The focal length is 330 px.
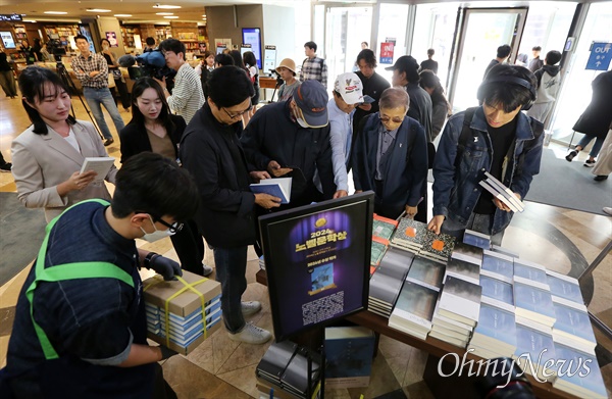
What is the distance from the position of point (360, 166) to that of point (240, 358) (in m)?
1.51

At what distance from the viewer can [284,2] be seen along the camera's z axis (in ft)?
30.0

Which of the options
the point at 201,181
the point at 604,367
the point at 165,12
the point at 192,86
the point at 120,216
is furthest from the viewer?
the point at 165,12

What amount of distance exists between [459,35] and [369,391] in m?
8.01

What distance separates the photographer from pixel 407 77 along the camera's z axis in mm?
3311

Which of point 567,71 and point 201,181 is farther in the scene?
point 567,71

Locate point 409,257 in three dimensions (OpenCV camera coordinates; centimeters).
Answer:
(52, 29, 163)

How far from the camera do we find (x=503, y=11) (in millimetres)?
6742

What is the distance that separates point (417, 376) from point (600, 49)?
6.29 metres

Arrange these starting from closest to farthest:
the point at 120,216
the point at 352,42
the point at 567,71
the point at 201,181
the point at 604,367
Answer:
the point at 120,216 → the point at 201,181 → the point at 604,367 → the point at 567,71 → the point at 352,42

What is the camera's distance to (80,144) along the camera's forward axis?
1.85 m

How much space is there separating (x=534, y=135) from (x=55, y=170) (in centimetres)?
262

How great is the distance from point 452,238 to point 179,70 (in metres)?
3.19

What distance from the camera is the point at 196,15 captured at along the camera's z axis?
13.1m

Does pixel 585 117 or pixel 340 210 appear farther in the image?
pixel 585 117

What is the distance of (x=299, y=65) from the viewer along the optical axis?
34.5ft

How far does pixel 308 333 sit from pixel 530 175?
1.60m

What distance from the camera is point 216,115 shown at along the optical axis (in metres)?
1.52

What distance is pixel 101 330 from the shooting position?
879 millimetres

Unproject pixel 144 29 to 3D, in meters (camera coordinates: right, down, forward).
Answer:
(-9.05, -9.53, 18.25)

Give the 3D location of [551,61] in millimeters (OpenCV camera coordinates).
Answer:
(4167, -2339, 5539)

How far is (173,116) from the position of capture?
2355mm
